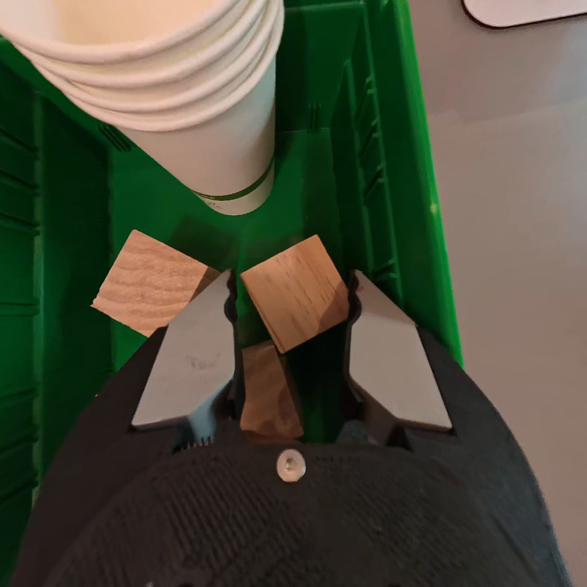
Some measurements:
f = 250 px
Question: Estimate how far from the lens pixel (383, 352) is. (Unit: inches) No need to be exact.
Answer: 3 in

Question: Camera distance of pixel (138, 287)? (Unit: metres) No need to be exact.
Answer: 0.14 m

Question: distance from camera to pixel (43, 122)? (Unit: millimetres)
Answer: 153 mm

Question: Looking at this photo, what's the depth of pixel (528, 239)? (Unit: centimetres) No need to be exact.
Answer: 19 cm

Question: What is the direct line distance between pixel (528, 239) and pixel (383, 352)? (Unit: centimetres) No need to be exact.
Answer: 20 cm

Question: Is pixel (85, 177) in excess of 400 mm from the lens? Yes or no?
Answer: no

